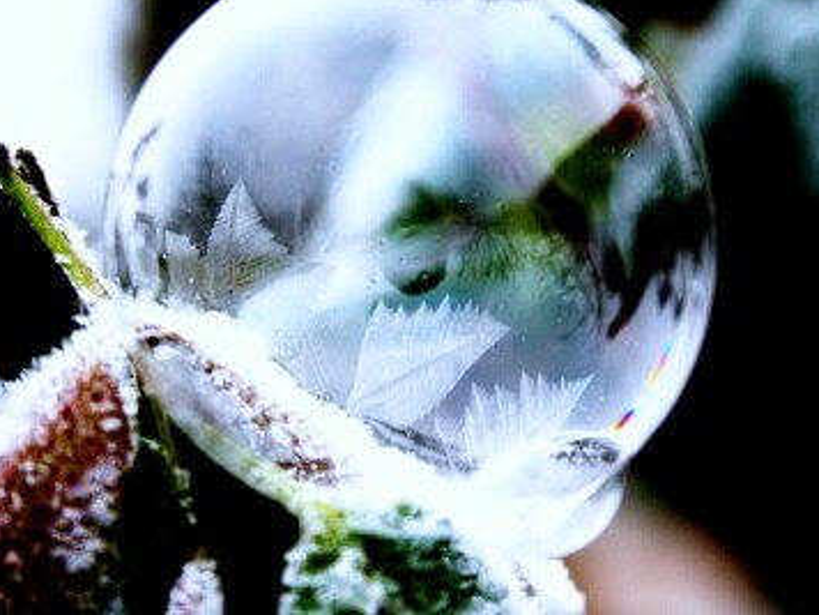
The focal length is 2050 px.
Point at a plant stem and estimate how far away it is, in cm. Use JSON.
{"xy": [44, 224], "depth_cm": 11.9}
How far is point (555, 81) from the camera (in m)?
0.157
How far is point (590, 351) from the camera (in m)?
0.150
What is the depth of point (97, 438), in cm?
10.6
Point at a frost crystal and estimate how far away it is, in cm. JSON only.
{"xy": [417, 358], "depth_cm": 13.6}
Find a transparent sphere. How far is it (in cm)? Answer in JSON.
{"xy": [433, 217], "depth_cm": 15.4}
